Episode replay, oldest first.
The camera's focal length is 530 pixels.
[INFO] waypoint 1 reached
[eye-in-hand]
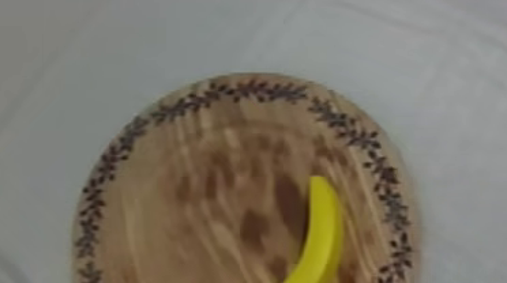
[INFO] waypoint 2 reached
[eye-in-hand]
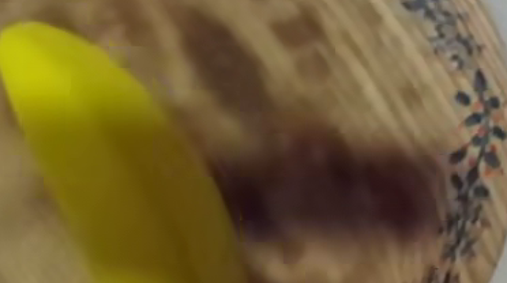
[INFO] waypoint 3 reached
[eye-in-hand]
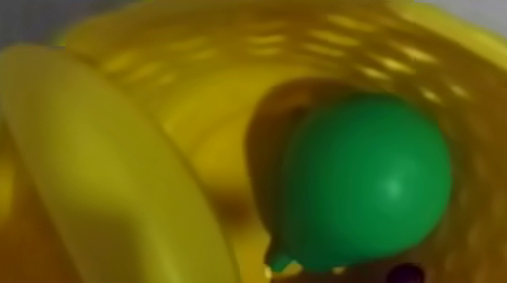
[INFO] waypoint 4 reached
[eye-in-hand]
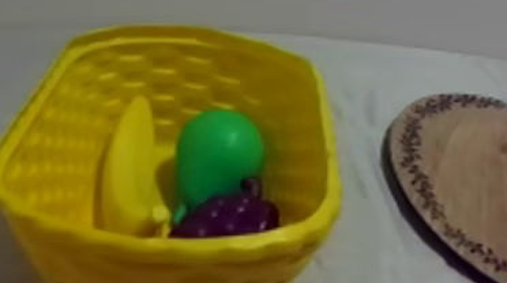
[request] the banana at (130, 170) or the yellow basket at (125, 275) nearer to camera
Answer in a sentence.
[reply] It looks like the yellow basket is nearer.
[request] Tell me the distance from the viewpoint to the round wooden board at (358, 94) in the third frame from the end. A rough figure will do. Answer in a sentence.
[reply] It's roughly 22cm from the lens.
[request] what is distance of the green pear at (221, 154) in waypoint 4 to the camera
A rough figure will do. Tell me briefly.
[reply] Roughly 37cm from the viewpoint.
